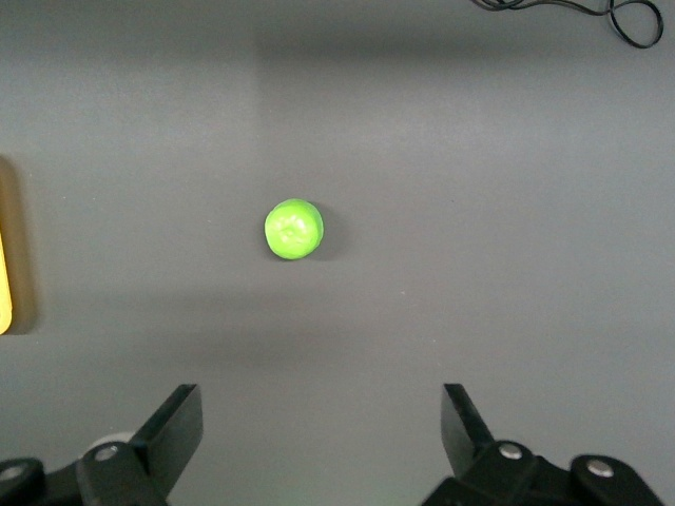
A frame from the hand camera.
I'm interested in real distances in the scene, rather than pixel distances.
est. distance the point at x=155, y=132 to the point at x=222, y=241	17.2 centimeters
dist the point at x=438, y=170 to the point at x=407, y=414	36.8 centimeters
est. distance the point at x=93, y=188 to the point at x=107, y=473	57.0 centimeters
